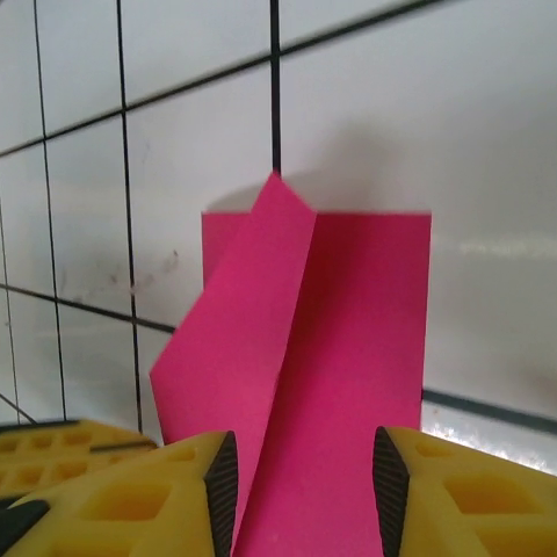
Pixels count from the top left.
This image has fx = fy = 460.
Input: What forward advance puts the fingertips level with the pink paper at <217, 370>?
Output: 0.051m
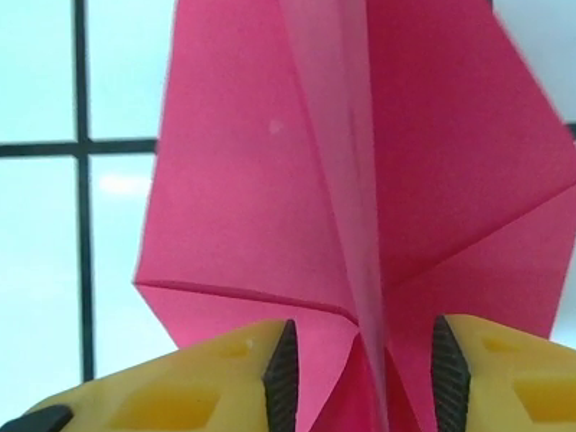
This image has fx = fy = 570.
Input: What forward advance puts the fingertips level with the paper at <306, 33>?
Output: 0.048m
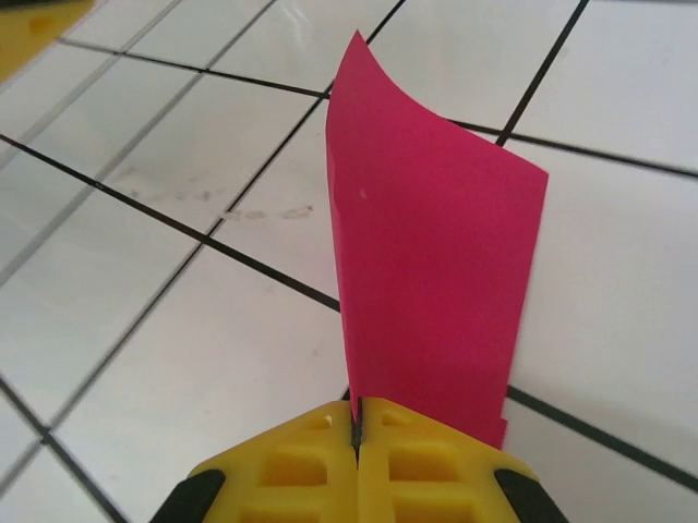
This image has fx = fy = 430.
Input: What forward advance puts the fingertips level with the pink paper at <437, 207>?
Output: 0.093m
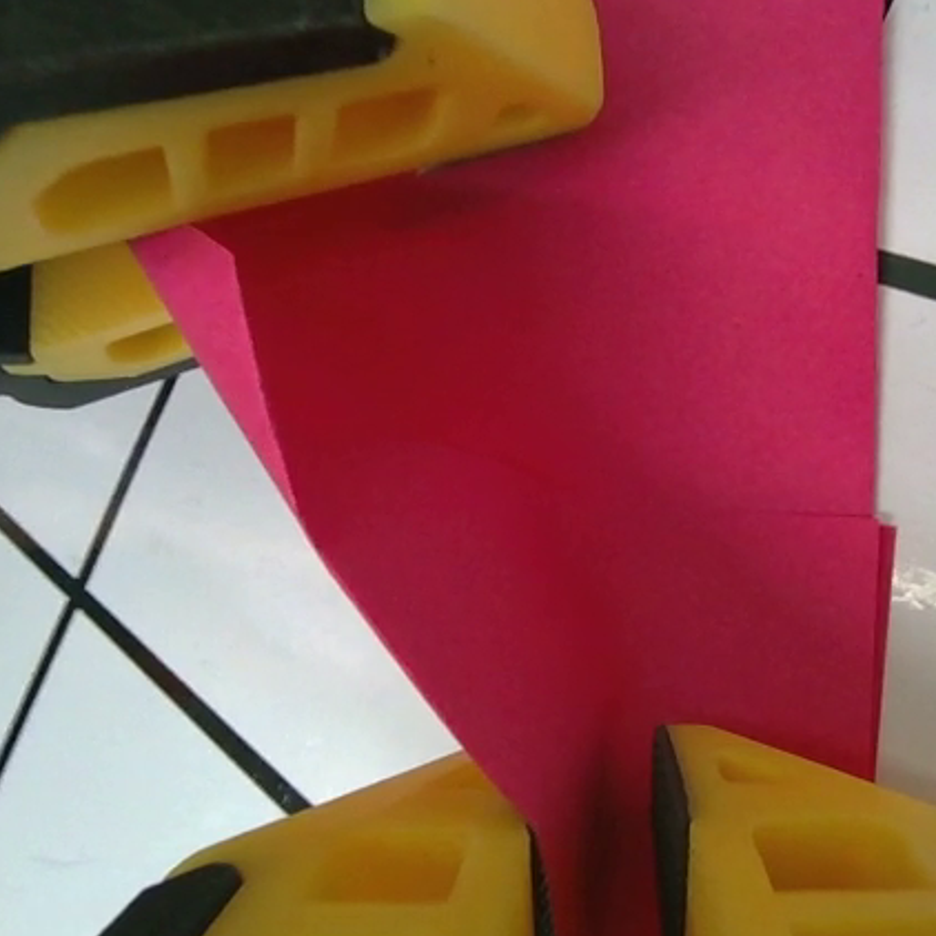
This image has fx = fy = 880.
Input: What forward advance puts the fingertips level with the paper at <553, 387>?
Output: 0.034m
